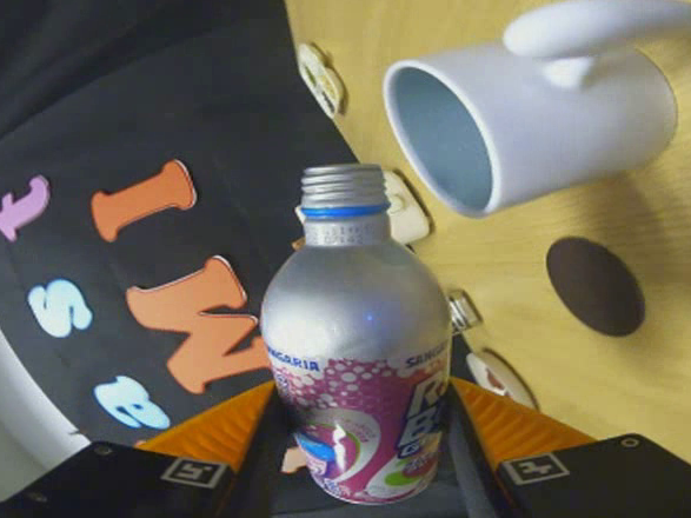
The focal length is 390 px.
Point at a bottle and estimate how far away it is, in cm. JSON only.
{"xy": [356, 341], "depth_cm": 10.0}
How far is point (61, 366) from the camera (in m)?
0.712
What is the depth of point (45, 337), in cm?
69.5
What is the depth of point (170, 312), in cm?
74.3
